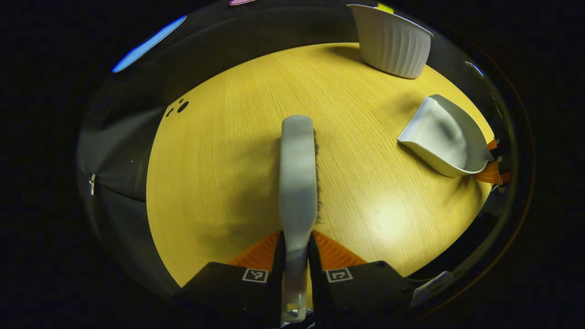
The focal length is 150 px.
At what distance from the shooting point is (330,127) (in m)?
0.200

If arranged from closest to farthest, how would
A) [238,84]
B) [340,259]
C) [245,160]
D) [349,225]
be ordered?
[340,259], [349,225], [245,160], [238,84]

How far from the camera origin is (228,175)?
0.693 ft

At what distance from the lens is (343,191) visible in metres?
0.167

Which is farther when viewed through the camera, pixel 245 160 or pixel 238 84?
pixel 238 84

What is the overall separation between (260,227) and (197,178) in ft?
0.504

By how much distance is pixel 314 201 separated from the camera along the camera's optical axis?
11.9cm

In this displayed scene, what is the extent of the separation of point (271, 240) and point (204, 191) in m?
0.162

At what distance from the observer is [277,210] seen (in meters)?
0.177

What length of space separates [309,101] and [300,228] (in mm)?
217

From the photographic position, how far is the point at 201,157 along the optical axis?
237 millimetres

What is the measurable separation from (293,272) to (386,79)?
0.392 m

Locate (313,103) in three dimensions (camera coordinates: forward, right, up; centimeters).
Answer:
(22.1, 3.6, 11.8)

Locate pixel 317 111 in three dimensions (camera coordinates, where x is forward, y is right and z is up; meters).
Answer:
(0.214, 0.041, 0.099)

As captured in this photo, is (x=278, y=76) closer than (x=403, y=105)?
No

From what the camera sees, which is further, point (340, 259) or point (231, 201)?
point (231, 201)

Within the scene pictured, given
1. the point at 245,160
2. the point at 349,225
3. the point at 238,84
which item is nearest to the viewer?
the point at 349,225

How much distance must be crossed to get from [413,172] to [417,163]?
0.063 ft

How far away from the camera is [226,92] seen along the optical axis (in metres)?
0.297

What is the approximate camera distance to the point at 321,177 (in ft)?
0.585

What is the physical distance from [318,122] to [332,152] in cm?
5.9

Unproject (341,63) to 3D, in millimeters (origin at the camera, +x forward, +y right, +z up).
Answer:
(252, 118, 282)

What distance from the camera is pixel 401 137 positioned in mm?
168
